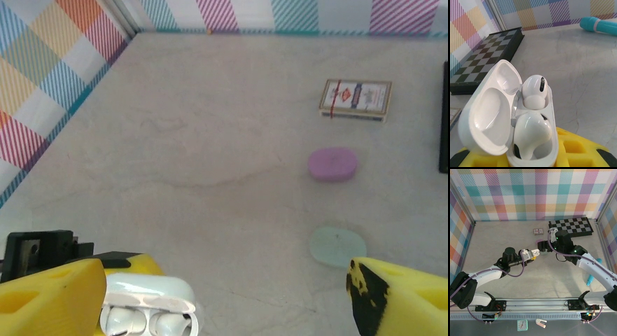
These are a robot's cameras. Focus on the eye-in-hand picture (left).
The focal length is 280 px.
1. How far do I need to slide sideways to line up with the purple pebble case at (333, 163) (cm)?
Right: 13.8 cm
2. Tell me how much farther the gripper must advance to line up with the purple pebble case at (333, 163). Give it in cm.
24.5 cm
